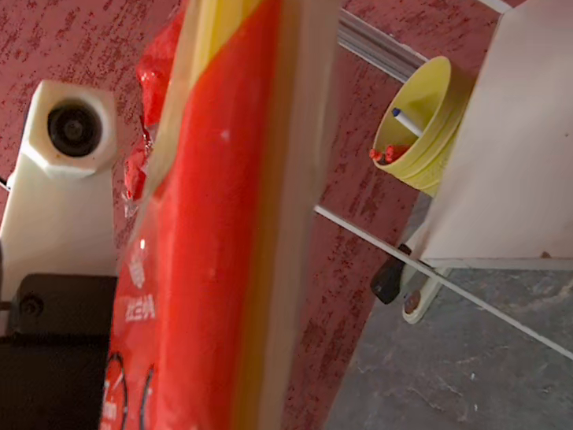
front-most of the spot at pixel [155, 403], the spot at pixel [406, 428] = the spot at pixel [155, 403]
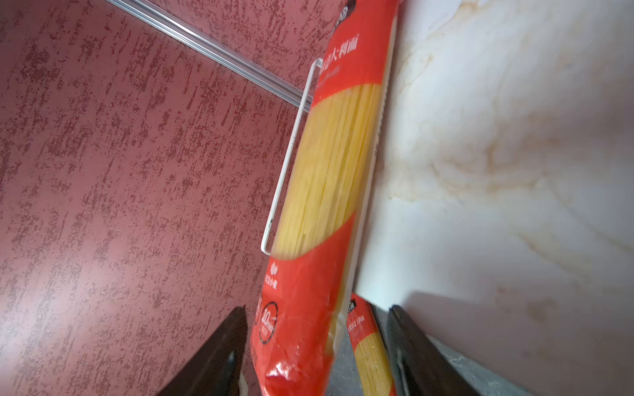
front-most of the spot at pixel [246, 229], the spot at pixel [542, 246] = the spot at pixel [542, 246]
